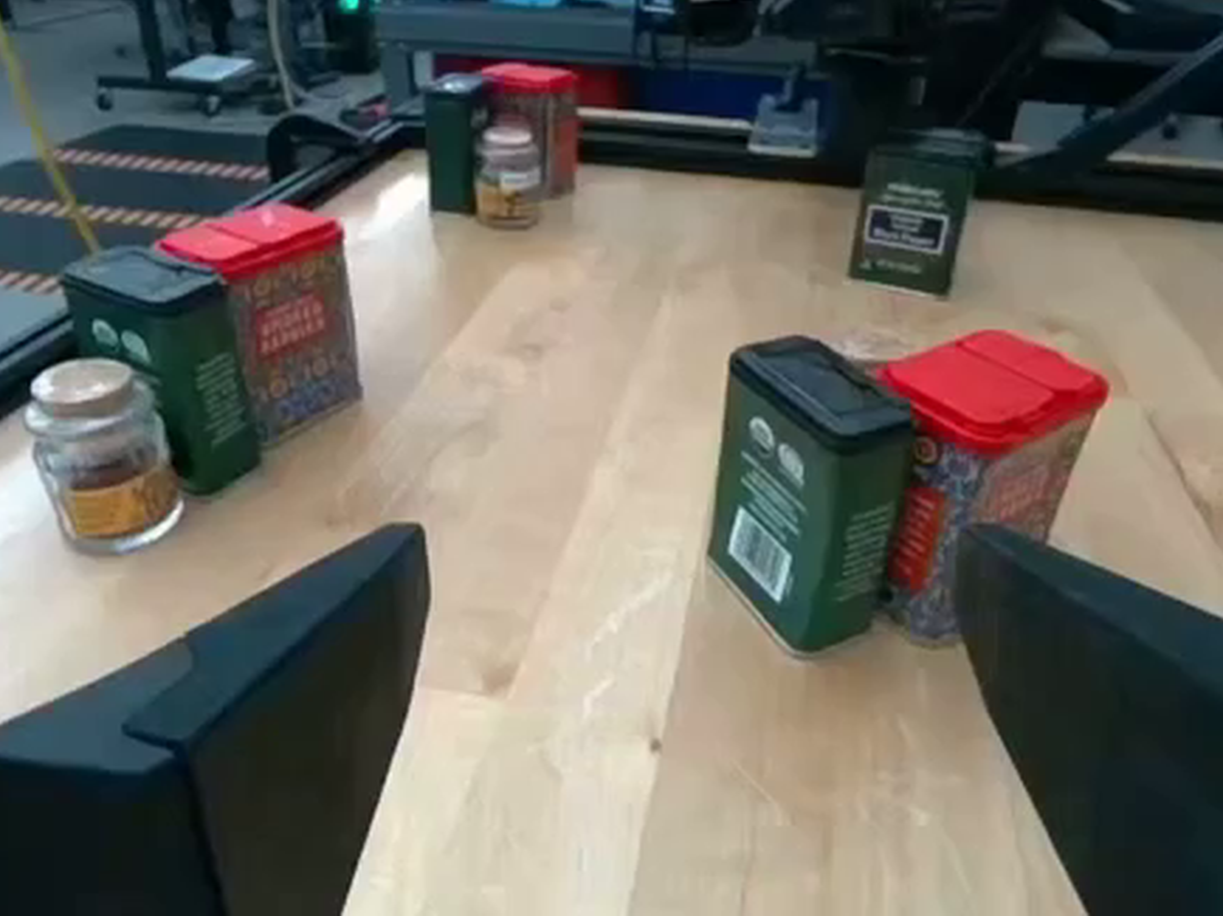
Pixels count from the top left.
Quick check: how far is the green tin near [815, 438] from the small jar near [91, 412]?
22.8 cm
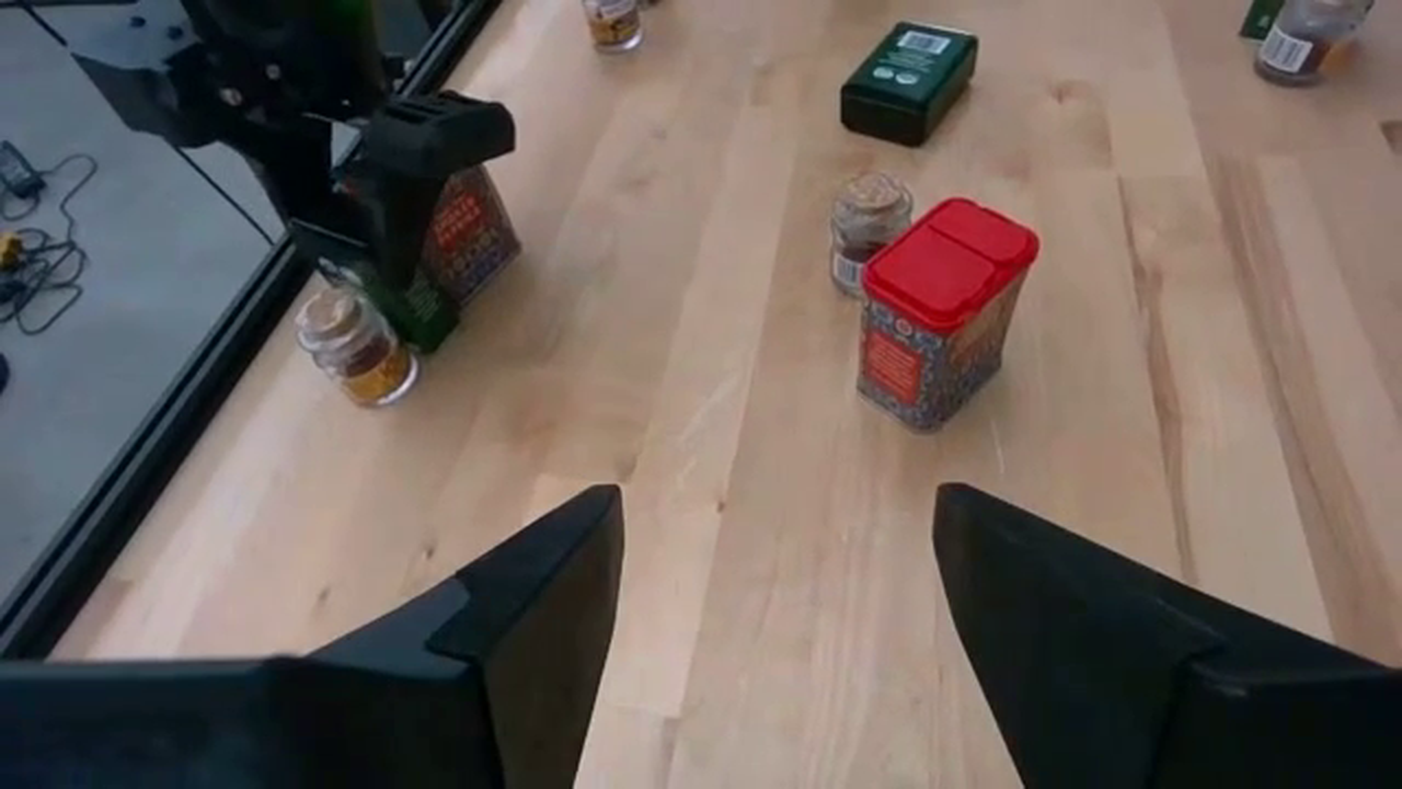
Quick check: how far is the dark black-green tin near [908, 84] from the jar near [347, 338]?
35.2 cm
